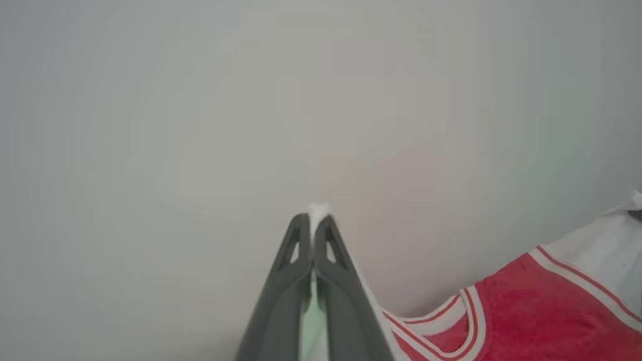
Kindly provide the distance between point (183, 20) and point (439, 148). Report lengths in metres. 0.206 metres or so.
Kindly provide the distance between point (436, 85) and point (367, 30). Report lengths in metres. 0.069 metres or so.
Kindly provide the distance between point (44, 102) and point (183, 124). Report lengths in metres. 0.072 metres or so.
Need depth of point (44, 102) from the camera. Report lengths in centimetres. The depth is 15.7 centimetres.
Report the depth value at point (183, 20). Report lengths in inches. The camera is 6.4 inches from point (183, 20).
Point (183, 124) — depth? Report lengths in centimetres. 18.3 centimetres from the camera.
